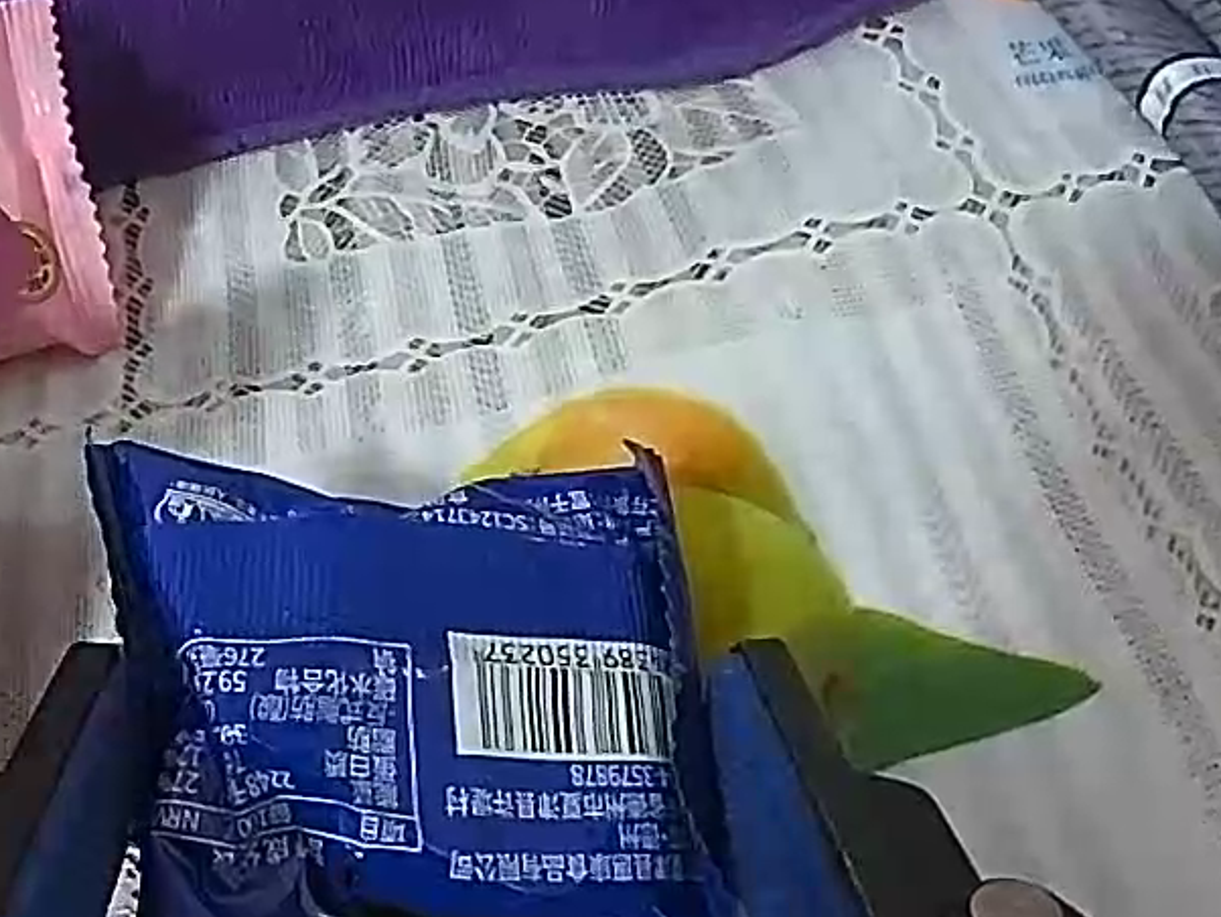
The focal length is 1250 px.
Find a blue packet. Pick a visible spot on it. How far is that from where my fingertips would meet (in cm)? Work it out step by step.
Where the fingertips would meet: at (436, 698), depth ≈ 12.9 cm
Blue packet: at (451, 707), depth ≈ 10.6 cm
Ahead = object depth - fingertip depth = 10.6 - 12.9 = -2.3 cm
Right of the fingertips ≈ 0.1 cm
Down from the fingertips ≈ -0.6 cm
Distance = √(ahead² + right² + down²) = √((-2.3)² + 0.1² + (-0.6)²) = 2.4 cm
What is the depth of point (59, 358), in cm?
17.5
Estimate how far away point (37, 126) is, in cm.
16.9
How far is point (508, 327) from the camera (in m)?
0.162
